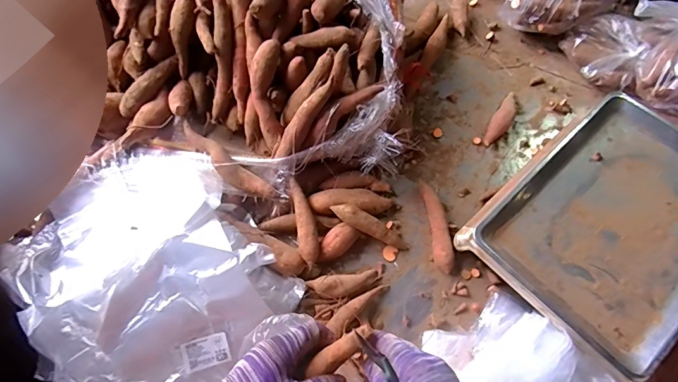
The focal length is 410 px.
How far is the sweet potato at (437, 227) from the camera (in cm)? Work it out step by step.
Endpoints: (428, 184), (445, 274)
Physical span: about 14.2 cm
Span in pixels = sqrt((445 - 428)^2 + (274 - 184)^2) = 92 px
Distance from the camera = focal length * physical span / span in pixels = 410 * 14.2 / 92 = 63.3 cm
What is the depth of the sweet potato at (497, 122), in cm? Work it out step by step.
Endpoints: (515, 96), (483, 144)
Physical span: about 10.0 cm
Span in pixels = sqrt((515 - 483)^2 + (144 - 96)^2) = 58 px
Distance from the camera = focal length * physical span / span in pixels = 410 * 10.0 / 58 = 70.7 cm
